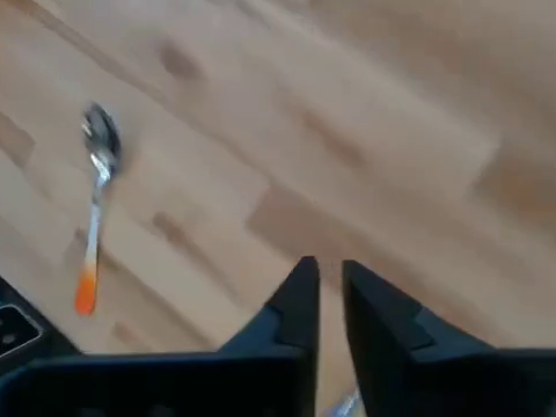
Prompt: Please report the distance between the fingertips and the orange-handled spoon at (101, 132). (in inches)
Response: 10.1

